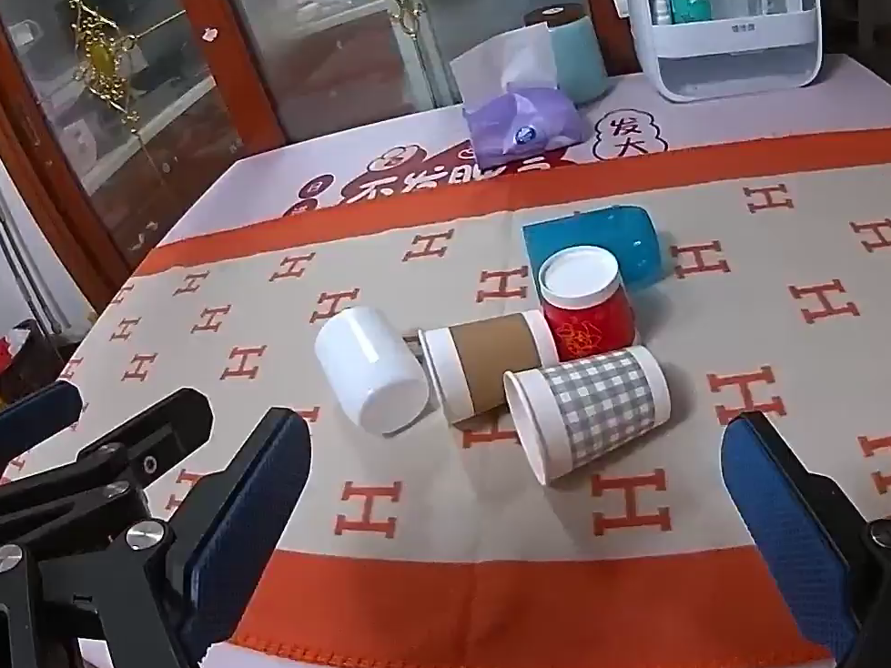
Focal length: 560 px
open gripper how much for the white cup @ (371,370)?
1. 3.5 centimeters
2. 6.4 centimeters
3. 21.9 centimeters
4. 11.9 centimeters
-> 2
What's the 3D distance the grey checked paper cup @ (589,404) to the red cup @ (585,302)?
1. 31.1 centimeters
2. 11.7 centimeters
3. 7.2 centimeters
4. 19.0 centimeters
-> 3
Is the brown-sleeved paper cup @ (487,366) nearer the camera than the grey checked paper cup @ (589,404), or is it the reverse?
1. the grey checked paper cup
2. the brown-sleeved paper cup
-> 1
